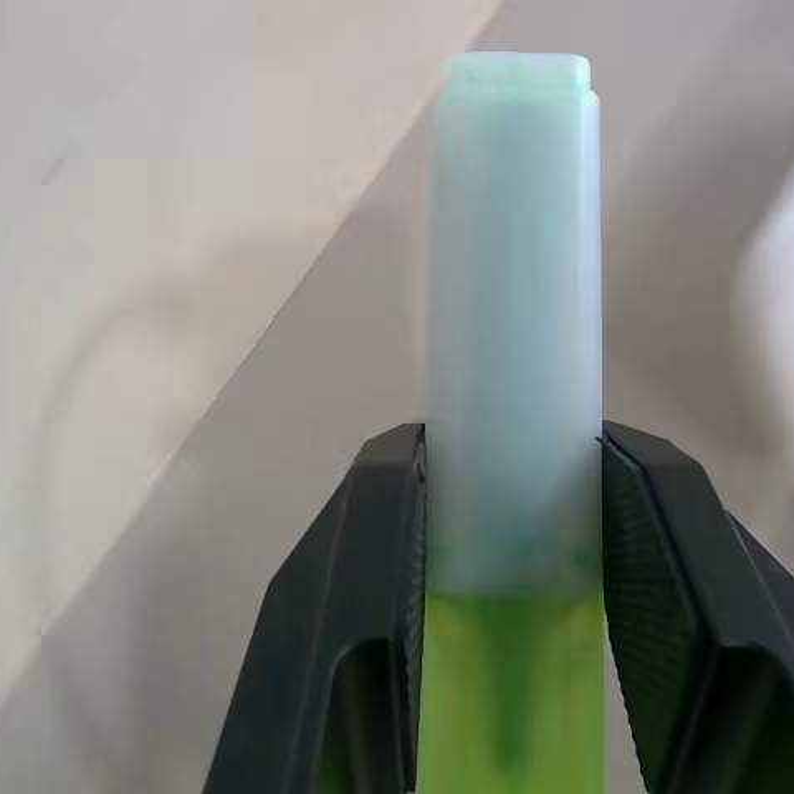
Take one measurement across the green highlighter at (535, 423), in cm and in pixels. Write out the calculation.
Physical size ≈ 2.3 cm
Endpoints: (427, 423), (599, 423)
Apparent size = 599 − 427 = 172 px
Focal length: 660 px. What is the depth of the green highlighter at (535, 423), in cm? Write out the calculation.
Depth = focal length × physical size ÷ apparent size = 660 × 2.3 ÷ 172 = 8.8 cm
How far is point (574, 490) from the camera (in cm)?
8.5
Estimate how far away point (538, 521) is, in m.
0.085
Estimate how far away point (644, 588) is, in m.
0.070
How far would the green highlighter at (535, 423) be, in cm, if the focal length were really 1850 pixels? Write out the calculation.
Depth = focal length × physical size ÷ apparent size = 1850 × 2.3 ÷ 172 = 24.7 cm
